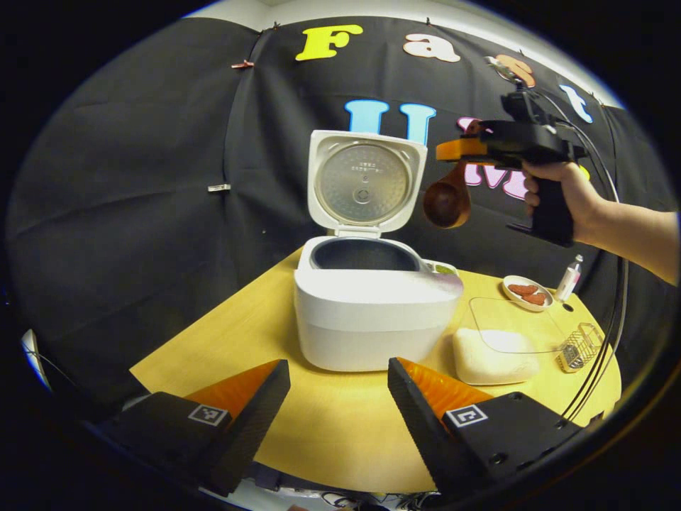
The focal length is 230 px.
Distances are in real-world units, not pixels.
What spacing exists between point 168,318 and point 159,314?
5.0 centimetres

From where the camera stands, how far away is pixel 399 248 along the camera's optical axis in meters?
0.468

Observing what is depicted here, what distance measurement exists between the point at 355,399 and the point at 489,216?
0.765m

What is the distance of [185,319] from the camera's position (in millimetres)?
767

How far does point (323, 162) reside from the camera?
421 millimetres

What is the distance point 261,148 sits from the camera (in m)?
0.801

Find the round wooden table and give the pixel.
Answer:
(320, 426)

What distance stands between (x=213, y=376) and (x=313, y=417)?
0.171 m

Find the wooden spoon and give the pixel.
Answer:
(447, 202)

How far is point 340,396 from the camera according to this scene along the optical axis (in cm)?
27.3

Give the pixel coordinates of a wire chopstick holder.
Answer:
[579,346]

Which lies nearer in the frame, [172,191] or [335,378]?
[335,378]

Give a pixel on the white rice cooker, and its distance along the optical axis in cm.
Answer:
(370, 312), 24.4 cm

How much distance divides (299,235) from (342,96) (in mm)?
688

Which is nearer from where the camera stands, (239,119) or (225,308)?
(225,308)

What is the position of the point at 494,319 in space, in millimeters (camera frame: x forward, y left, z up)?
(386, -329, -151)

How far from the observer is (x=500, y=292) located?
0.613 metres

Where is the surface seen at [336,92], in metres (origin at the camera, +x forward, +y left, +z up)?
(0.671, 0.011, 0.725)

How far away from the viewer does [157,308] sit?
64.0 centimetres

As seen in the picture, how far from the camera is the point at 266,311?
0.456m

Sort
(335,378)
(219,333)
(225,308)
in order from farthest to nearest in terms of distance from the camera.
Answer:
(225,308) > (219,333) > (335,378)

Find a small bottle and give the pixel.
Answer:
[567,273]
